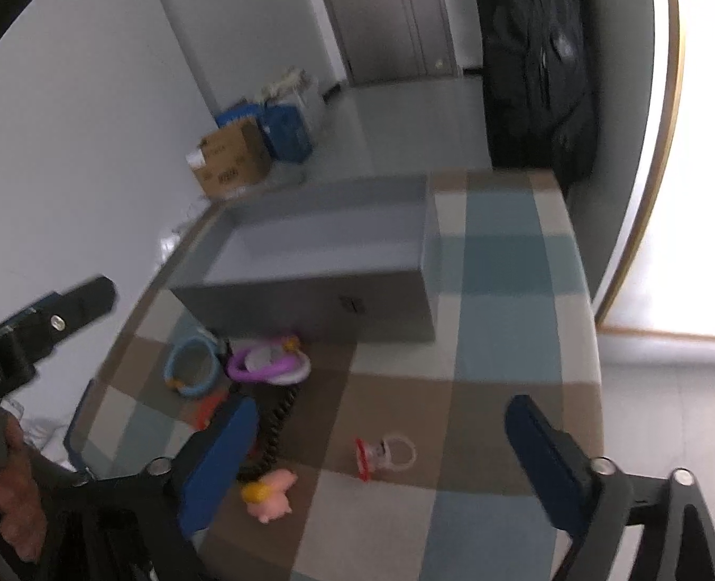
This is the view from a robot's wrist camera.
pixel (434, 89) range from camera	1814 mm
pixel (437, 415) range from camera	162 mm
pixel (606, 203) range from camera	336 mm
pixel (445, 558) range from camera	110 mm
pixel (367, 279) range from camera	161 mm
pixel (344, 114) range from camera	1797 mm
